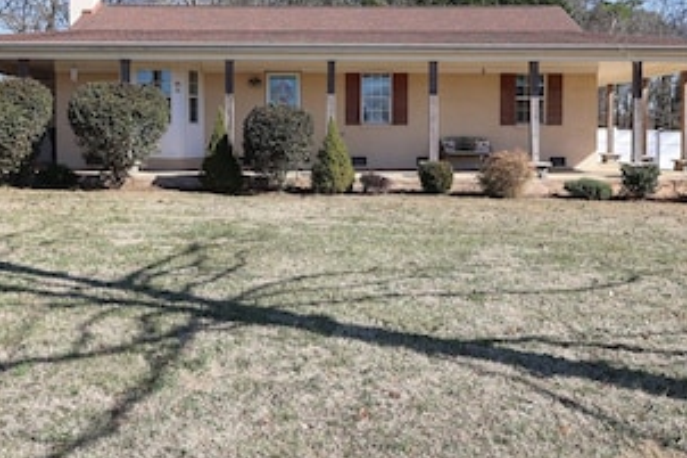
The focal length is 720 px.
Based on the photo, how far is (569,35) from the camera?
1537 centimetres

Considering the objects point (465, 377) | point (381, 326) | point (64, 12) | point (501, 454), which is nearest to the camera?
point (501, 454)

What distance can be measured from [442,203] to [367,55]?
11.3 feet

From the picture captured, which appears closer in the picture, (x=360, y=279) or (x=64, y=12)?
(x=360, y=279)

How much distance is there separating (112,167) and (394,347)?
9.89m

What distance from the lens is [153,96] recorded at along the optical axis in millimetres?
13291

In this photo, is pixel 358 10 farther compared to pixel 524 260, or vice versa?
pixel 358 10

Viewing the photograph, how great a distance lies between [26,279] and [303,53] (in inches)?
333

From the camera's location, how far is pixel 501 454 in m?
3.42

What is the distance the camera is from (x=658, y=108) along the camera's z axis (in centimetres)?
3599

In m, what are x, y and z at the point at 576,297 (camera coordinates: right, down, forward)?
(1.97, 0.56, 6.29)

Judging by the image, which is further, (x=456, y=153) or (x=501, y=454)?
(x=456, y=153)

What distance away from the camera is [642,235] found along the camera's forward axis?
9.65m

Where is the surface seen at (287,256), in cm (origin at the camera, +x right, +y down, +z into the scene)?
(-59, 27, 767)

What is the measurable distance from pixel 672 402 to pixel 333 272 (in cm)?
355

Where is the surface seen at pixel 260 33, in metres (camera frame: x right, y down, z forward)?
(-1.92, -4.51, 16.14)

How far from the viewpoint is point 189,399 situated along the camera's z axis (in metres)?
3.93

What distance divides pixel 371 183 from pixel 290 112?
7.18 feet

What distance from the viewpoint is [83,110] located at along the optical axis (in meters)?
12.7

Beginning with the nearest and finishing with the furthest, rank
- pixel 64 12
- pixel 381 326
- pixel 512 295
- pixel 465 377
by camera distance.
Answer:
pixel 465 377
pixel 381 326
pixel 512 295
pixel 64 12

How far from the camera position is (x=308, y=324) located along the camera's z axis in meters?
5.32

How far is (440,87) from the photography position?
649 inches

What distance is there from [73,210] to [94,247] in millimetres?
3067
